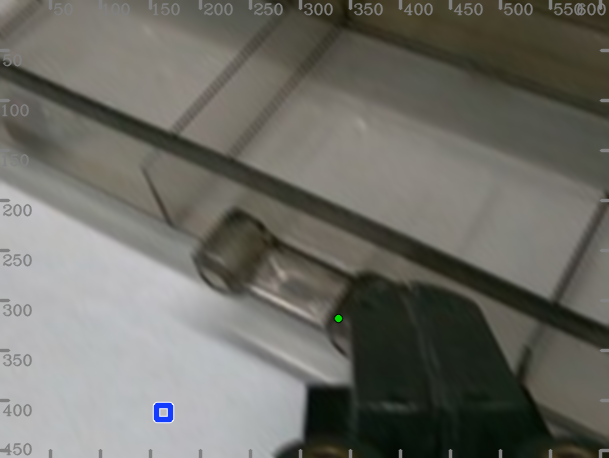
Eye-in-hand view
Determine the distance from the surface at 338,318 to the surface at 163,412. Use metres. about 0.038 meters
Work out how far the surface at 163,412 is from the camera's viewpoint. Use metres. about 0.120 meters
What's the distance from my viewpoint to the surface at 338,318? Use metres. about 0.102 meters
